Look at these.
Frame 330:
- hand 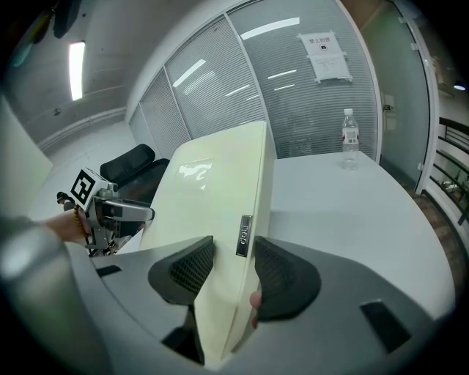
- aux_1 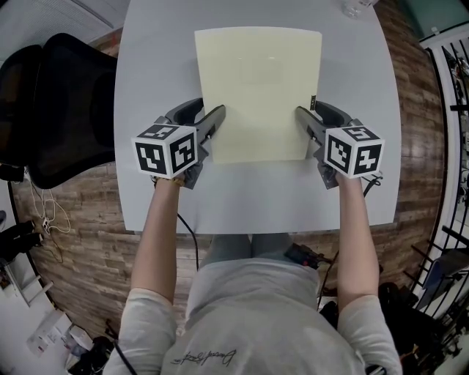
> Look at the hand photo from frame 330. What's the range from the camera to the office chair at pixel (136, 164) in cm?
It's about 52.2 cm away.
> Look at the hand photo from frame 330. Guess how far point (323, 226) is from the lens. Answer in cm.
The camera is 20.5 cm from point (323, 226).
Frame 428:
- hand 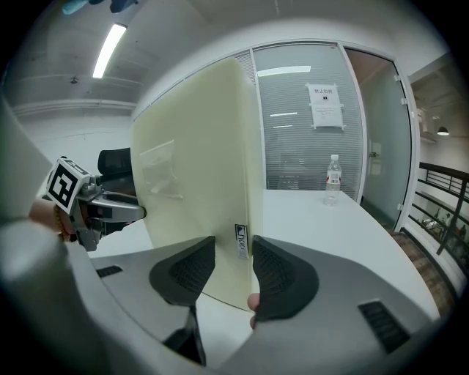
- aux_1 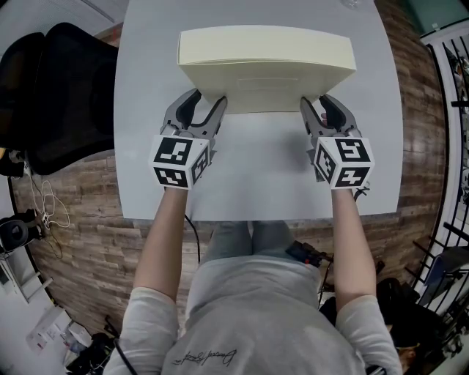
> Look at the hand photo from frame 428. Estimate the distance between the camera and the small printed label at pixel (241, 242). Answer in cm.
Roughly 9.7 cm.
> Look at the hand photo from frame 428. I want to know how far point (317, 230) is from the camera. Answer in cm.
Roughly 29.2 cm.
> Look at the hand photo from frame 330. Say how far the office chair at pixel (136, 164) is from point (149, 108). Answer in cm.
They're about 194.8 cm apart.
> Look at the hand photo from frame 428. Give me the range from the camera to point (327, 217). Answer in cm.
Looks like 34.4 cm.
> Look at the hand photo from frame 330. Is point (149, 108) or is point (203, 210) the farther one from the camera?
Point (149, 108) is the more distant one.
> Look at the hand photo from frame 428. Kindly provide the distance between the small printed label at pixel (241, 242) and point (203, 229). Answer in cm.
My estimate is 4.1 cm.
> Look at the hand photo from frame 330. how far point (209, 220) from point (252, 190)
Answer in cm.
That's roughly 5.7 cm.
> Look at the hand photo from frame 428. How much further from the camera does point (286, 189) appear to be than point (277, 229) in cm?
That's about 83.3 cm.
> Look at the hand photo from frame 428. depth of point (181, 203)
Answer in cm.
Depth: 11.4 cm.
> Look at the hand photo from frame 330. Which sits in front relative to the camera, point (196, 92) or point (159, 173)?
Going with point (159, 173).
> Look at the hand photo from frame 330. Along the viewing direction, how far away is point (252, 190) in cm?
Roughly 11.0 cm.
